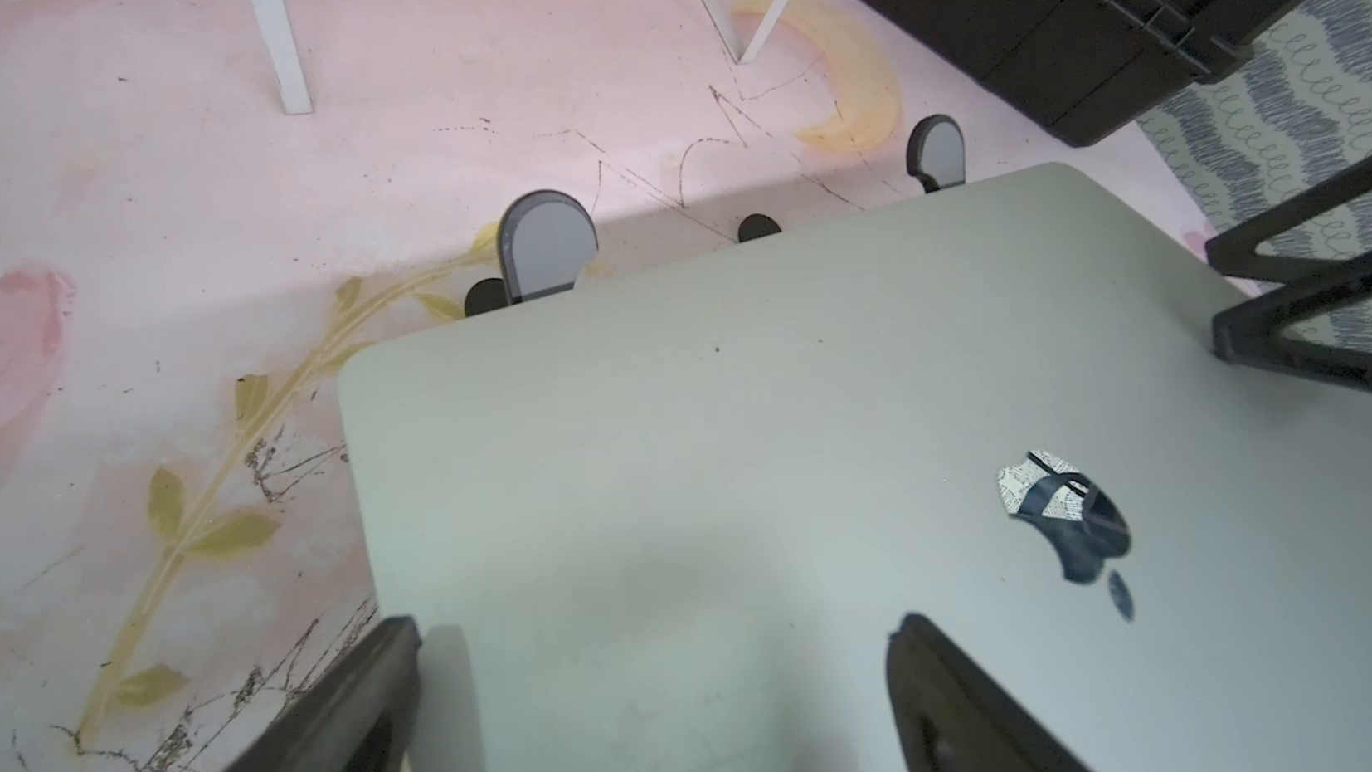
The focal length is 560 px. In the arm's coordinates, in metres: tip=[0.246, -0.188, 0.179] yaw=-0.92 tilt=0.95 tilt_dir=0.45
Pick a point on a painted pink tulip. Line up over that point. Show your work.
Painted pink tulip: at (3, 341)
Where the gripper would land: (630, 643)
Error right in the image ≈ -0.222 m
Error up in the image ≈ 0.098 m
Image right, in the arm's axes = (cos(yaw), sin(yaw)) = (cos(-0.92), sin(-0.92)) = (0.606, -0.796)
Image up, in the arm's axes = (-sin(yaw), cos(yaw)) = (0.796, 0.606)
Move = error right × image right + error up × image up = -0.222 × (0.606, -0.796) + 0.098 × (0.796, 0.606) = (-0.057, 0.236) m
Target = tip + move = (0.246, -0.188) + (-0.057, 0.236) = (0.189, 0.048) m
Length of the move = √((-0.057)² + 0.236²) = 0.243 m
Lined up already (within 0.02 m)? 0.243 ≥ 0.02, so no
